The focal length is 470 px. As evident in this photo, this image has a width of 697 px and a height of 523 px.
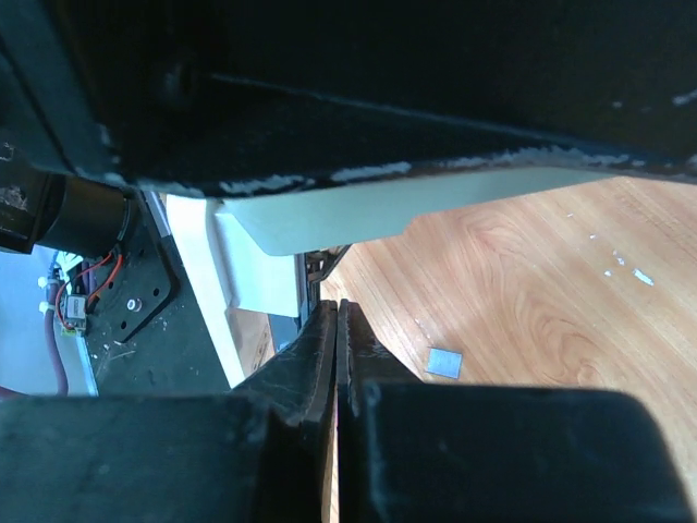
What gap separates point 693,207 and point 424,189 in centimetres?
17.8

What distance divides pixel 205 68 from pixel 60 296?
0.434 metres

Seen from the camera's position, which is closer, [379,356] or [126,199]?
[379,356]

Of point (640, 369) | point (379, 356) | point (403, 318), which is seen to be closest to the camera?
point (379, 356)

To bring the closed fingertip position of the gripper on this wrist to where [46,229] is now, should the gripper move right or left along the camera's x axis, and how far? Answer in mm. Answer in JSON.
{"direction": "left", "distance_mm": 205}

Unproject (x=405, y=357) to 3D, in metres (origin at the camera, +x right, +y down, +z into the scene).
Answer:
(0.030, 0.051, 0.248)

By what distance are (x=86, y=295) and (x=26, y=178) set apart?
0.123 m

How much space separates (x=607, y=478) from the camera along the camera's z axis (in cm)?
3.1

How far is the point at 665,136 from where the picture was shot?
0.181 ft

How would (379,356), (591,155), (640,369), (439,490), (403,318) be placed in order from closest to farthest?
(439,490)
(591,155)
(379,356)
(640,369)
(403,318)

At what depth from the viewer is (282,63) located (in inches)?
1.95

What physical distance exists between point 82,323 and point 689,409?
1.321ft

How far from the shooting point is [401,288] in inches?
10.18

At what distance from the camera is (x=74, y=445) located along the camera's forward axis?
0.032m

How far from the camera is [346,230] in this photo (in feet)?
0.308

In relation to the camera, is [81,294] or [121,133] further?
[81,294]

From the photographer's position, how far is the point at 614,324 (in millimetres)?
205

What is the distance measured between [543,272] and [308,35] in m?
0.204

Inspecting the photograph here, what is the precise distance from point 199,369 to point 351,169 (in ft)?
0.957

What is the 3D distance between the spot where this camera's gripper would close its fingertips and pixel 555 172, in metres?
0.092

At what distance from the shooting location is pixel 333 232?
0.095 m

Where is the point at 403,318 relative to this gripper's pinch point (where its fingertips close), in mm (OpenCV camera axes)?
(39, 14, 105)

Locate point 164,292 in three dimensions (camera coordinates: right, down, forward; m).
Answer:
(-0.134, 0.023, 0.337)

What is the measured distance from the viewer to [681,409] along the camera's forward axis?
0.188 metres

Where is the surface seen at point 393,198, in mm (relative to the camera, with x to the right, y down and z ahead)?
(8, -12, 86)

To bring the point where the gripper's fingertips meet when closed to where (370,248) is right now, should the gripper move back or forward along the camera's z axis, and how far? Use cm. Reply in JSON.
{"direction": "forward", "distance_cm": 12.4}

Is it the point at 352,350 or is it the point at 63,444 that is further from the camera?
the point at 352,350
